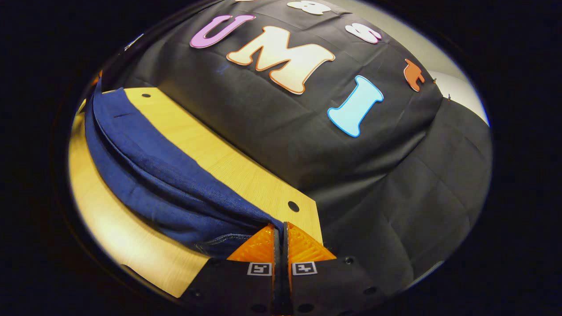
**Estimate the true distance between pixel (x=254, y=163) and pixel (x=208, y=161). Tell me briefly.**
0.221m or so.

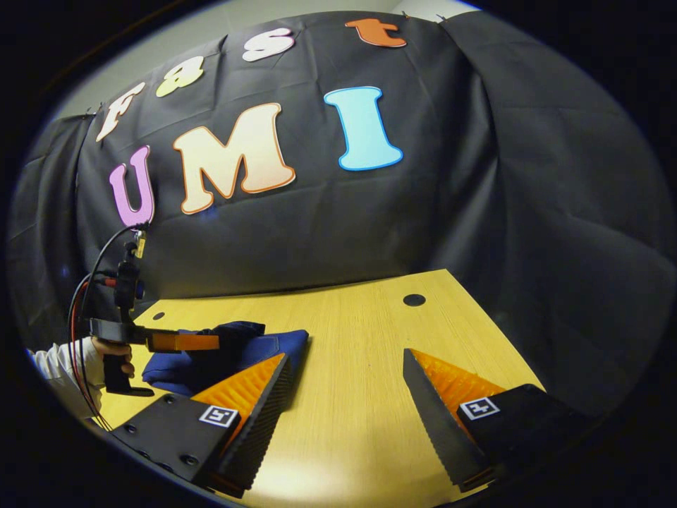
**Estimate the true distance between pixel (x=431, y=216) and pixel (x=351, y=425). Tell me briefly.**
0.596m or so.

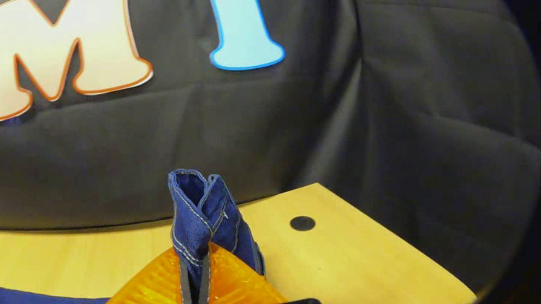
**Estimate the true distance between pixel (x=58, y=178) and pixel (x=253, y=80). Tell me briefly.**
0.438m or so.

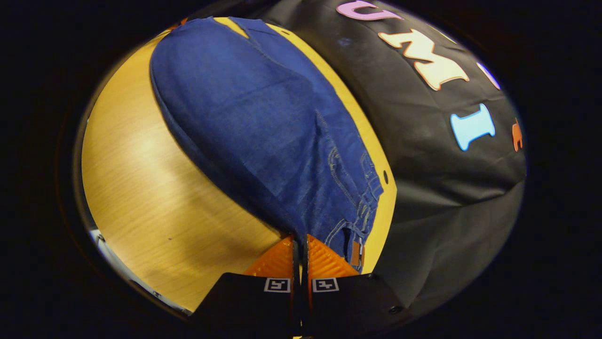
**Estimate the true distance between pixel (x=299, y=205) and pixel (x=196, y=262). Tell me briefly.**
0.123m or so.

